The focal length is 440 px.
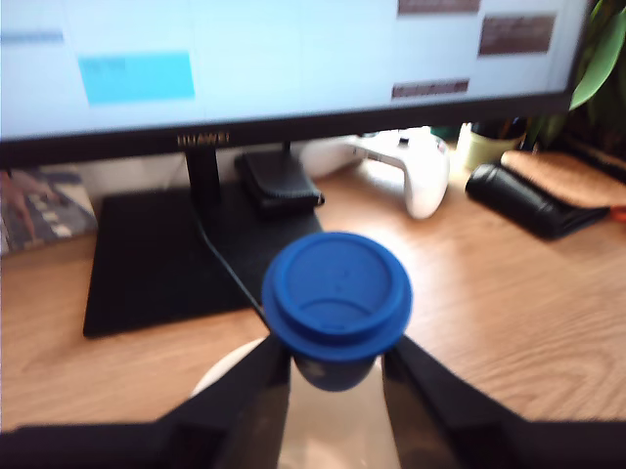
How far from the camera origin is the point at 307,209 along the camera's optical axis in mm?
398

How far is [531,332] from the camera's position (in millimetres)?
294

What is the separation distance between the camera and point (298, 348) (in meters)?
0.086

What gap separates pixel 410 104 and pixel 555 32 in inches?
4.30

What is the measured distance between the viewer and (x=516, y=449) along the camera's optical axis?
0.053 metres

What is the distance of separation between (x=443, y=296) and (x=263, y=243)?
144mm

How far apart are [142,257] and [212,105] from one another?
141 millimetres

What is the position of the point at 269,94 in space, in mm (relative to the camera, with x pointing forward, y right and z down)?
(267, -28, -84)

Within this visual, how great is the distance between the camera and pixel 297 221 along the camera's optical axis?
15.20 inches

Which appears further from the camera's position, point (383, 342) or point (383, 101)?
point (383, 101)

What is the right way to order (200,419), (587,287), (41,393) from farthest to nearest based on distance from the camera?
(587,287)
(41,393)
(200,419)

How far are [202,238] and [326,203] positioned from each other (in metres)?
0.126

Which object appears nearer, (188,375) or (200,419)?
(200,419)

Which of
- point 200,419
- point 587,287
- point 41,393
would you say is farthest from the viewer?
point 587,287

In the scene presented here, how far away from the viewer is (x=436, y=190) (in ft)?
1.309

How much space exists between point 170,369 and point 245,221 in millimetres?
153

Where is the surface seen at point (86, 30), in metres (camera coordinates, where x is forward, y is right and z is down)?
(0.223, -0.115, -0.102)

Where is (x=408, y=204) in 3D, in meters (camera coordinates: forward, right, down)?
(0.404, 0.084, -0.026)

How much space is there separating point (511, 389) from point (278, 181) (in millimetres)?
252

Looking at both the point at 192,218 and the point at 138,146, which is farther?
the point at 192,218

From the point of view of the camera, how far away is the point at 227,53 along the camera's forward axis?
0.248 metres

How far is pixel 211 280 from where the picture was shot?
0.319m

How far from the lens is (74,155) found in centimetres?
25.6
